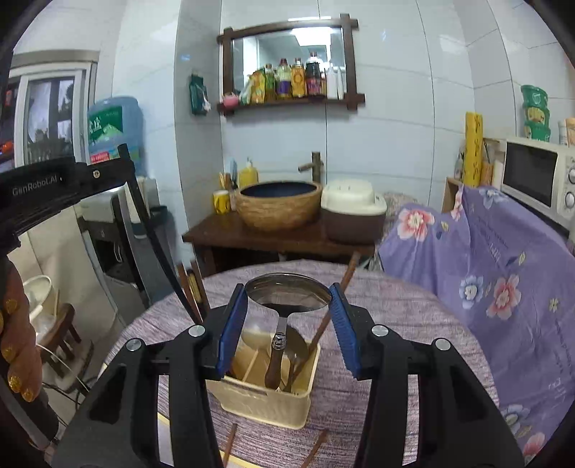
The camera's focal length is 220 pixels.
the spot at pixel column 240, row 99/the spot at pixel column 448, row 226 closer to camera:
The spot at pixel column 448, row 226.
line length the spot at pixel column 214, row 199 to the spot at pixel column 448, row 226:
110.8 cm.
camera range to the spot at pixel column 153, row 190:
88.9 cm.
